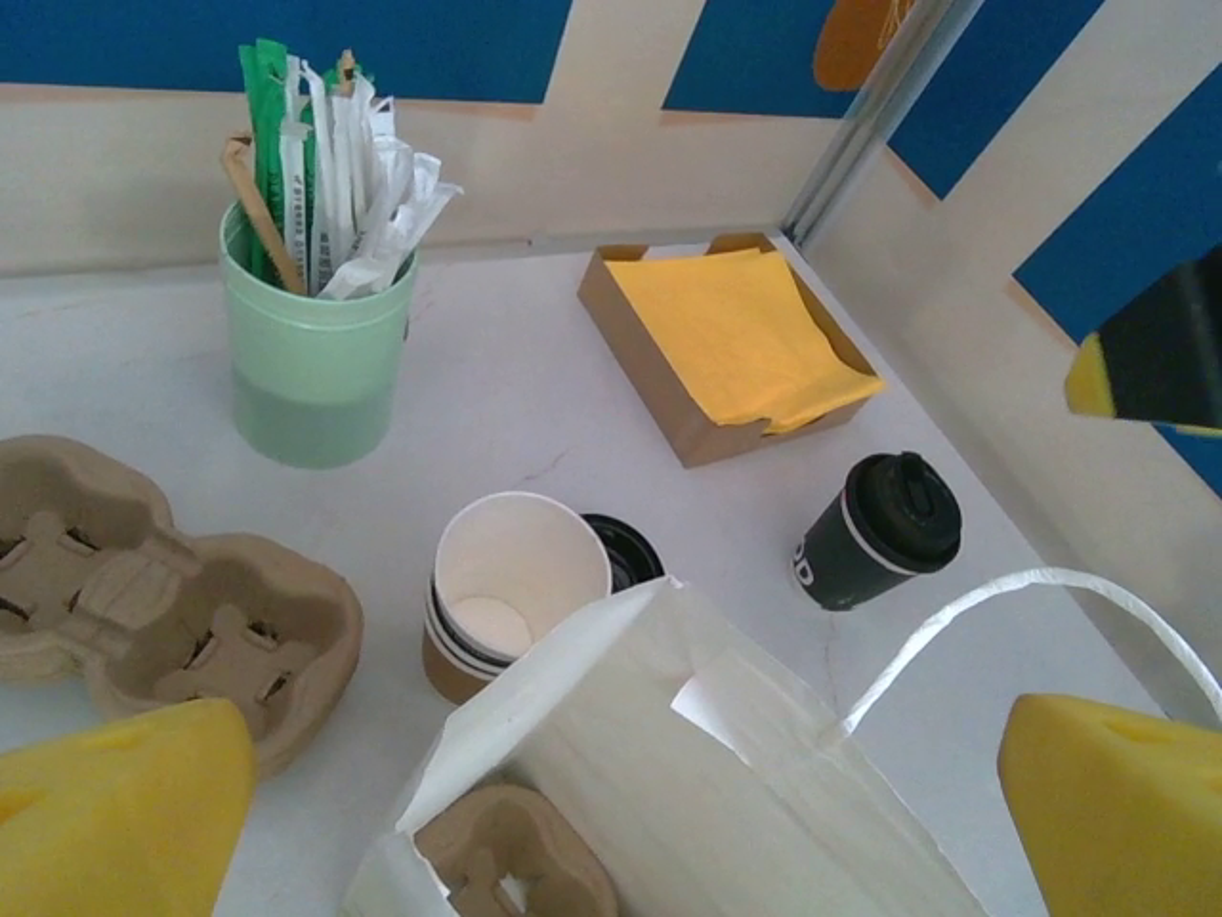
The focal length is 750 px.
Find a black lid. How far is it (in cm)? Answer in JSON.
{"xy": [905, 507], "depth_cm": 49.9}
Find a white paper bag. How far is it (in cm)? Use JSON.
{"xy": [749, 812], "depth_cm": 27.6}
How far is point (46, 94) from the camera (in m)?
0.455
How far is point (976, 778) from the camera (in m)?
0.541
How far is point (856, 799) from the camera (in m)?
0.228
